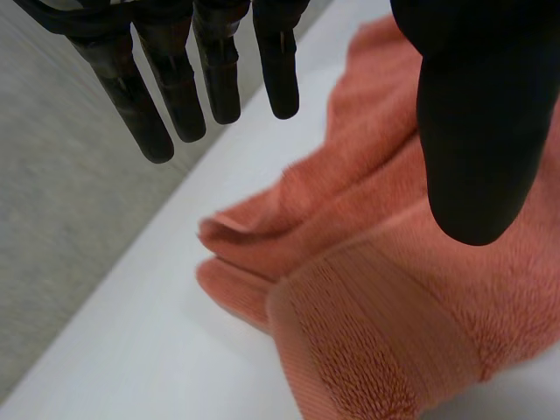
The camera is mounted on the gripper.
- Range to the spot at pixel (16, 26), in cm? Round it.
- 50 centimetres.
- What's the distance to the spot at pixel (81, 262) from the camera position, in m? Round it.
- 0.59 metres.
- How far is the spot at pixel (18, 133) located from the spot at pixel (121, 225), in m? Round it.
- 0.21 metres.
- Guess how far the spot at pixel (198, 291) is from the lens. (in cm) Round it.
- 36 centimetres.
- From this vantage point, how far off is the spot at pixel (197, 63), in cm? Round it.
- 65 centimetres.
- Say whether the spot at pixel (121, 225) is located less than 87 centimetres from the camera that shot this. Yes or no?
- Yes.
